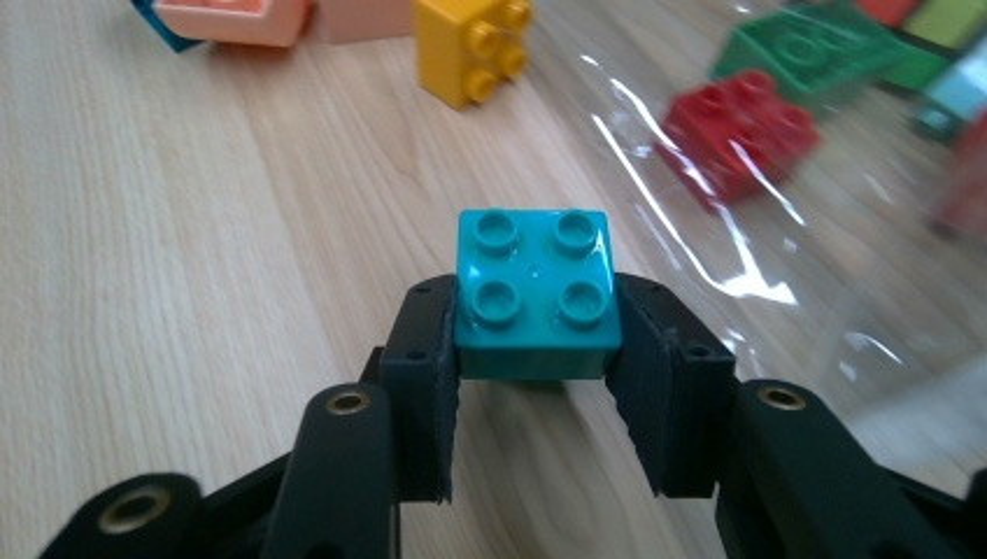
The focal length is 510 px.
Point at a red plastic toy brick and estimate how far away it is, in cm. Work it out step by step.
Position in the image: (734, 145)
Endpoints: (694, 91), (777, 183)
Apparent size = sqrt((777 - 694)^2 + (183 - 91)^2) = 124 px
Physical size ≈ 3.5 cm
Distance from the camera = focal length * physical size / apparent size = 510 * 3.5 / 124 = 14.4 cm
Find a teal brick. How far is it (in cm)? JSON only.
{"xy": [536, 331], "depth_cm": 8.6}
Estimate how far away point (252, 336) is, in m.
0.12
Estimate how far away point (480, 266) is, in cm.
9.3
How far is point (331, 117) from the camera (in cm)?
16.0
